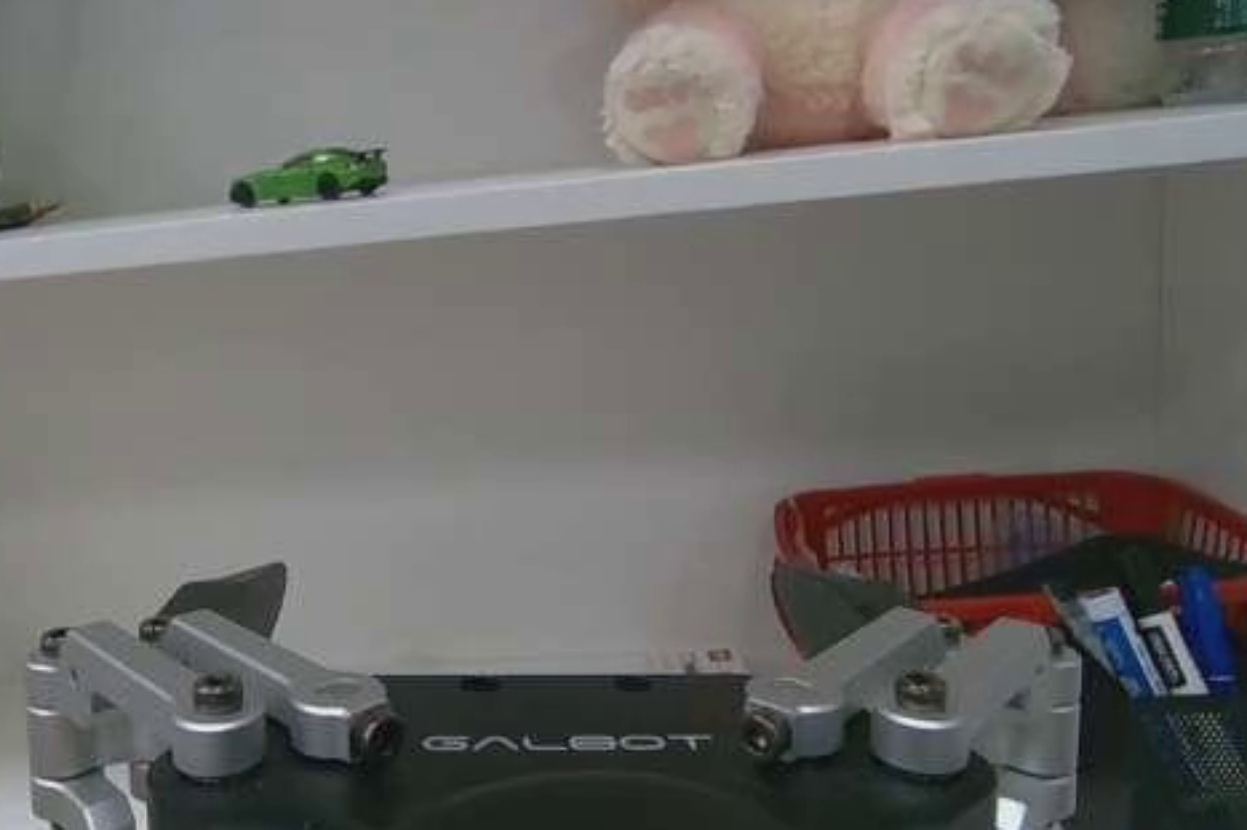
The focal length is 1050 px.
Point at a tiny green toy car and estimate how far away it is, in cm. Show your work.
Position in the image: (311, 174)
Edge pixels: (232, 184), (386, 167)
Size in the image = √((386 − 232)² + (184 − 167)²) = 155 px
Real size ≈ 7.9 cm
Distance = focal length × real size / size in the image = 1050 × 7.9 / 155 = 53.5 cm
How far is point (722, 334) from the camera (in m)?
0.69
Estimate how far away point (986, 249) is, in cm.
66.2
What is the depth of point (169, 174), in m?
0.71
